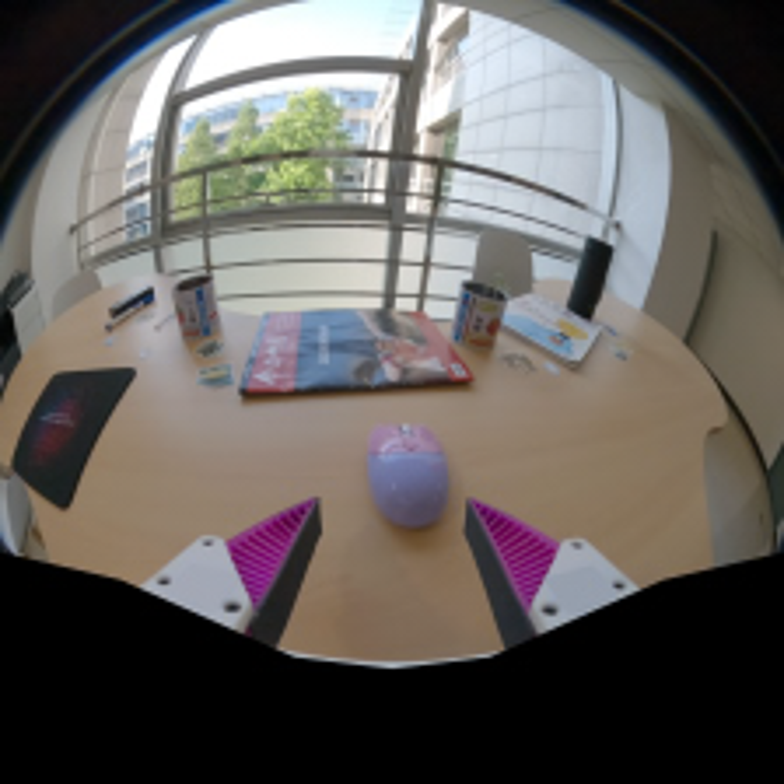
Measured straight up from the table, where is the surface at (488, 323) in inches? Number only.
1.8
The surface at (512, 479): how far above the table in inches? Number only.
0.0
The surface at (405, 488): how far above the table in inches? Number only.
1.2
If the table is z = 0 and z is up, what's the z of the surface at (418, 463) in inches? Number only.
1.4
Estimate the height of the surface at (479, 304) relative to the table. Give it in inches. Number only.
2.7
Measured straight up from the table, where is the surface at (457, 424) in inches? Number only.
0.0
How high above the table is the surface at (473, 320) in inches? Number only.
1.8
